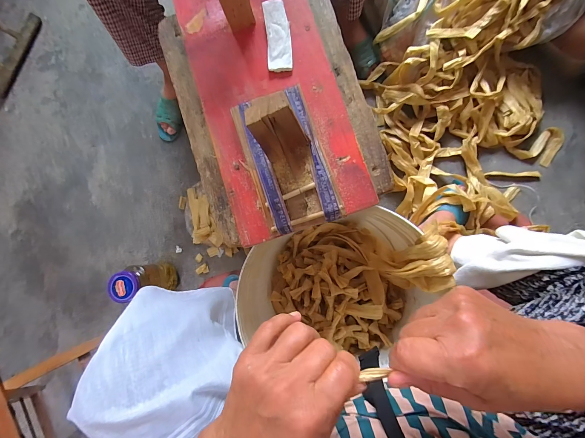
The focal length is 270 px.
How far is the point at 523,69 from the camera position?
2.246 feet

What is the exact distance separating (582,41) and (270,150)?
2.712 ft

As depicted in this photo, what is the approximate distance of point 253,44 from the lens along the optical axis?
0.349 meters

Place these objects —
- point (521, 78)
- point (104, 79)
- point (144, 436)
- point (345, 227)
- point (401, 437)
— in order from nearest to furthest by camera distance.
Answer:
point (401, 437), point (144, 436), point (345, 227), point (521, 78), point (104, 79)

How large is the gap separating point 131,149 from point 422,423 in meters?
0.960

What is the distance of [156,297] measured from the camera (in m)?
0.524

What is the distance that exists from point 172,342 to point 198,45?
40.4 cm

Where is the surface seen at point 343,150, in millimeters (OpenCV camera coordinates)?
(60, -81, 322)

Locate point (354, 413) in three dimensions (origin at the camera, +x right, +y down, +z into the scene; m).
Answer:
(0.071, 0.222, 0.311)

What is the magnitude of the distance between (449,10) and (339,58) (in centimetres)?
48.8

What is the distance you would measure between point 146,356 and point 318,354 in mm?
267

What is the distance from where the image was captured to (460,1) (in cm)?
61.9

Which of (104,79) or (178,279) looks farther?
(104,79)

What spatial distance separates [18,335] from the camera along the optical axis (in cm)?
82.4

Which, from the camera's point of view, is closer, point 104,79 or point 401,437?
point 401,437

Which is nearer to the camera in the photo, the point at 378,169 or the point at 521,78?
the point at 378,169

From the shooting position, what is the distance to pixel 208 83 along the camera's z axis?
351 mm

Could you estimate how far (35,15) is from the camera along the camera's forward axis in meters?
0.940

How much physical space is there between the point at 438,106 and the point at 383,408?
0.683 meters

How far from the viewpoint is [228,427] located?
20.2 centimetres

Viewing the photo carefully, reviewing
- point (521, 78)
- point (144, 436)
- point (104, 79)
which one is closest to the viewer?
point (144, 436)

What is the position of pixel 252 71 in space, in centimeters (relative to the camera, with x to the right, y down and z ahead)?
(-5.0, -18.7, 34.5)

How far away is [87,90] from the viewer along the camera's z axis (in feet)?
2.979
